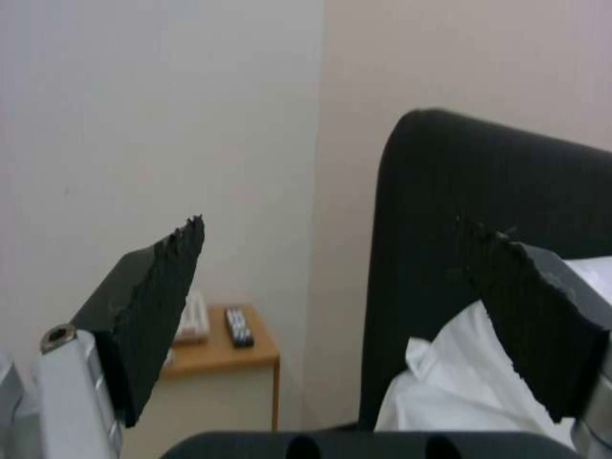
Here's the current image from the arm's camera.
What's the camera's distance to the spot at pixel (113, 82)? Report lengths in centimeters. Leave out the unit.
79.2
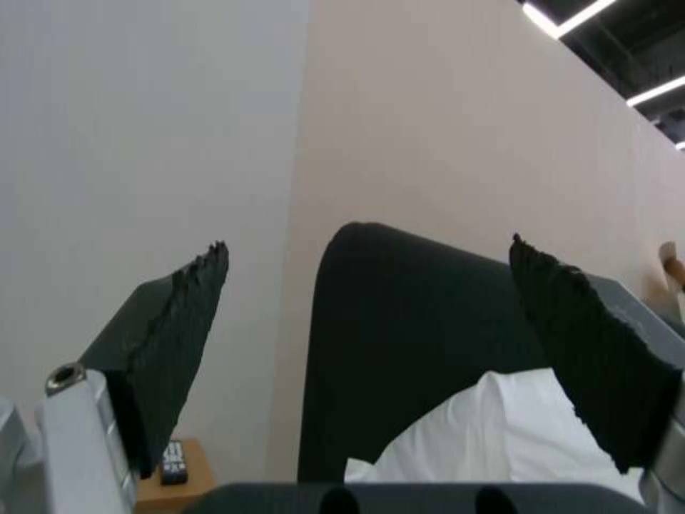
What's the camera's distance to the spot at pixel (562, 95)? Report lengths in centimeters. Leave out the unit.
183.4
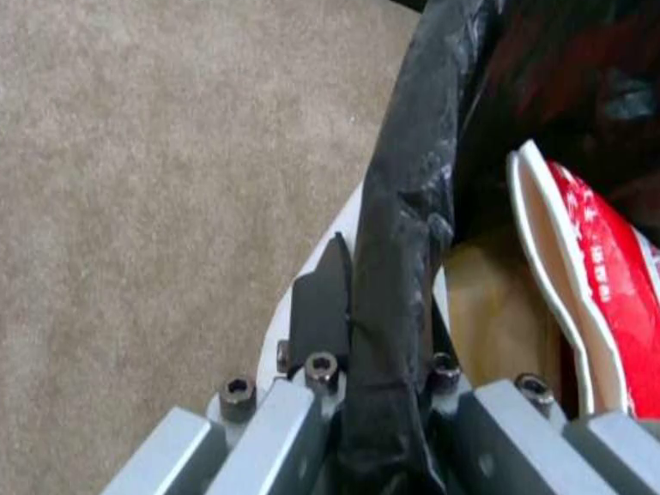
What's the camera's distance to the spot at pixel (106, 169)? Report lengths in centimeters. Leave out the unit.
50.7
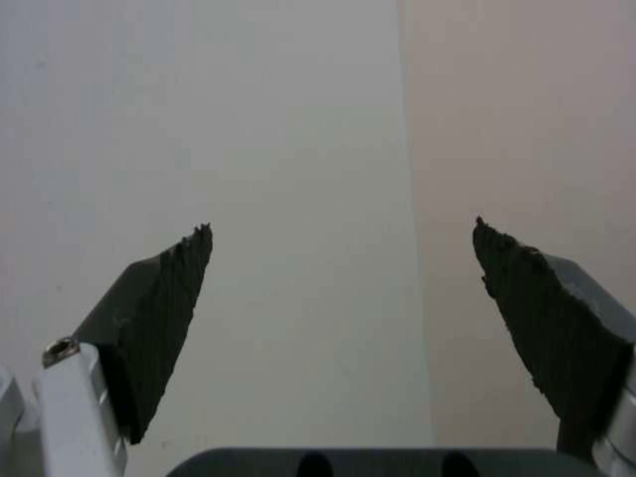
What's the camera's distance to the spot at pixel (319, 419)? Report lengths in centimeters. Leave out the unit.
81.8
